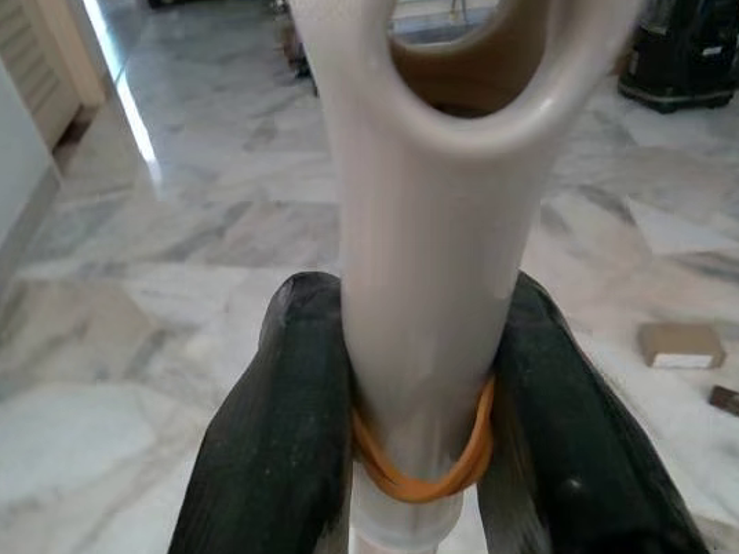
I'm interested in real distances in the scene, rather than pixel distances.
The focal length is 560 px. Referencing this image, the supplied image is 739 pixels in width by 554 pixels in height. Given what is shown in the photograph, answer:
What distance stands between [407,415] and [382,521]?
3.2 cm

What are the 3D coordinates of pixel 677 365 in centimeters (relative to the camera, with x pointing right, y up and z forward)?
(56.2, -16.2, 102.9)

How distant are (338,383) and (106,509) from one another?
102.5 centimetres

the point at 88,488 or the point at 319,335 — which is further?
the point at 88,488

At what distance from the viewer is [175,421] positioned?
1.041 metres

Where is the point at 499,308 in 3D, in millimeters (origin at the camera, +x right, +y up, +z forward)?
(15, -4, 66)

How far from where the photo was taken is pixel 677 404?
0.974 metres

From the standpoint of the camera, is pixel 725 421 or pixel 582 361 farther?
pixel 725 421

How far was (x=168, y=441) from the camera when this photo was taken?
1007mm

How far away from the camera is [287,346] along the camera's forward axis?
0.223ft

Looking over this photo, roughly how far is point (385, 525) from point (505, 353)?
0.143 ft

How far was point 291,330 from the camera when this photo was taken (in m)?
0.070

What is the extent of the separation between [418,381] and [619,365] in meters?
1.092

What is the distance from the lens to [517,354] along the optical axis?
70mm

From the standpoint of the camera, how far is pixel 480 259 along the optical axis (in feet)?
0.198

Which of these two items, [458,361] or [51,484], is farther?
[51,484]

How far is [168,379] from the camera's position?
112.1 cm

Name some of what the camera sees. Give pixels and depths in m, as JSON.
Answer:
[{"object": "smooth cream plastic broom handle", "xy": [437, 279], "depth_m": 0.061}]
